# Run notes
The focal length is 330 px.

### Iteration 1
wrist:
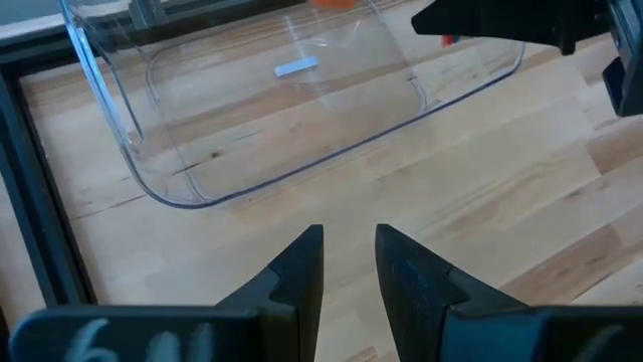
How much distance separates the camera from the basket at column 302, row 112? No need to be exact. The camera is 29 cm from the basket at column 302, row 112.
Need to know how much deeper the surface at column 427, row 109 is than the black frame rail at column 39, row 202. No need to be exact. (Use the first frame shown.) About 9 cm.

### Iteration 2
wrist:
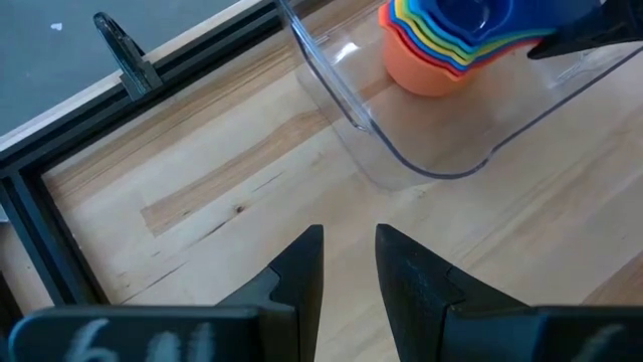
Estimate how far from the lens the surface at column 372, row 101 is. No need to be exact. It's about 27 cm away.

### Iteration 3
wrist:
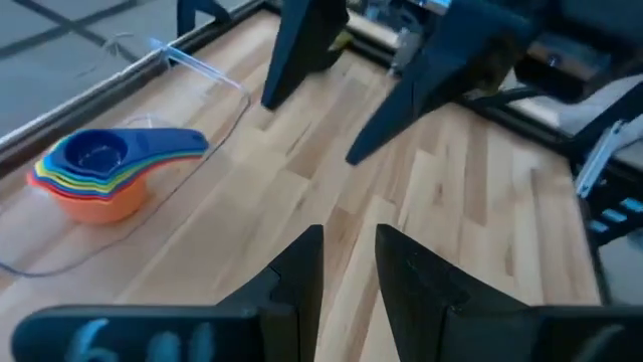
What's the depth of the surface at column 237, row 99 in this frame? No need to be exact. 51 cm or so.
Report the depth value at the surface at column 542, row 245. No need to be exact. I'd say 51 cm.
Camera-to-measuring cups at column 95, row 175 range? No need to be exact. Maybe 29 cm.
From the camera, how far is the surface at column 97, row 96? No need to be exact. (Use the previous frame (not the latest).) Maybe 25 cm.
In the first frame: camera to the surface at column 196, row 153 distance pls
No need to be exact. Roughly 27 cm from the viewpoint.
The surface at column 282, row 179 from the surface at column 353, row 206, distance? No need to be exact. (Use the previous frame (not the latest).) They're about 6 cm apart.
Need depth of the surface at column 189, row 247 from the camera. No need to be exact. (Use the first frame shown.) 25 cm.
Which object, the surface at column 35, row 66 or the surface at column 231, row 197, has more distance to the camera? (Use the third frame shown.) The surface at column 35, row 66 is further.
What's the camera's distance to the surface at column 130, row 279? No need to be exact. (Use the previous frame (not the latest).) The camera is 24 cm from the surface at column 130, row 279.
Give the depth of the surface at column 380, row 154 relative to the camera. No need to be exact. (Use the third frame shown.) It's about 53 cm away.
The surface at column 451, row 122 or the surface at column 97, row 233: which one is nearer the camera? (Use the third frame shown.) Closer: the surface at column 97, row 233
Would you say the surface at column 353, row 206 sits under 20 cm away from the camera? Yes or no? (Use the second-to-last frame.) No
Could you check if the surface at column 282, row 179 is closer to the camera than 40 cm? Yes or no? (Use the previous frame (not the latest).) Yes
